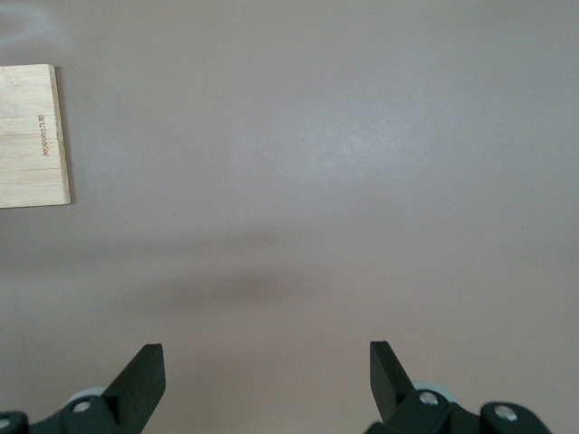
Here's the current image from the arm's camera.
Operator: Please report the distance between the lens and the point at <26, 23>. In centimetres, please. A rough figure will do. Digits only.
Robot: 59
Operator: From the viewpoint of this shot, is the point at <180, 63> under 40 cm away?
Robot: No.
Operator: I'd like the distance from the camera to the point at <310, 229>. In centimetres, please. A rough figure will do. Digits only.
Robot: 62
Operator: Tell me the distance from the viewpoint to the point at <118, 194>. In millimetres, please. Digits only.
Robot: 616
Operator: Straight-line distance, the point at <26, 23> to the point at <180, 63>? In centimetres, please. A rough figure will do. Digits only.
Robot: 27
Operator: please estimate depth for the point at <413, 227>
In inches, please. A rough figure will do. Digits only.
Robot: 24
